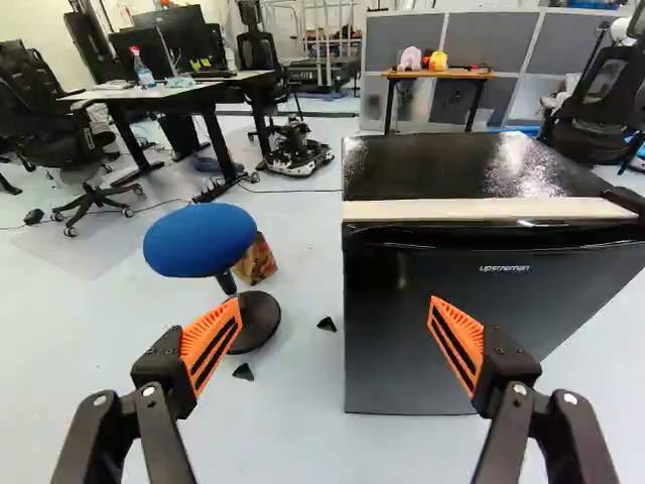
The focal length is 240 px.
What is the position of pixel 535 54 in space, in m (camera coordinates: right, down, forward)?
(1.922, -1.855, 2.190)

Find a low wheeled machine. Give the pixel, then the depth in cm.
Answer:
(296, 151), 225.6 cm

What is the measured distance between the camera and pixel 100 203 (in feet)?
6.55

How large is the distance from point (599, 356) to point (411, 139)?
1177mm

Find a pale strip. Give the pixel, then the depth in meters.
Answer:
(484,209), 0.351 meters

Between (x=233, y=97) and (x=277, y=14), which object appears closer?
(x=233, y=97)

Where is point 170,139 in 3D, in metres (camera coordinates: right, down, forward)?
(-1.873, -1.299, 2.778)

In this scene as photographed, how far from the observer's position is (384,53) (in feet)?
8.46

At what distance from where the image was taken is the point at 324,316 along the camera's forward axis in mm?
1141

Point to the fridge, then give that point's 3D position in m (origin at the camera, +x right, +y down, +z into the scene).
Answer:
(403, 343), at (0.149, 0.191, 0.501)

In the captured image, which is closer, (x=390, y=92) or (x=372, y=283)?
(x=372, y=283)

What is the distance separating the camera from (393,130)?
307.1 cm

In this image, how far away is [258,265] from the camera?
4.046ft

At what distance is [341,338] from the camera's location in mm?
1059

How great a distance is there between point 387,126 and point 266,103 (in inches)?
55.42

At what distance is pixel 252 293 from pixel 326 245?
565 millimetres

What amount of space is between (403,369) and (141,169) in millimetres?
3098

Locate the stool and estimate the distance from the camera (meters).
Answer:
[200,242], 0.639 meters

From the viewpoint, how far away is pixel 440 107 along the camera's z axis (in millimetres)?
2691

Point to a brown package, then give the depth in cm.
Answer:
(255, 260), 120.1 cm

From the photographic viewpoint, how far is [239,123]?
12.391 ft

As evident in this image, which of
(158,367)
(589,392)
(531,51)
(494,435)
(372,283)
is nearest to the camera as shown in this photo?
(494,435)
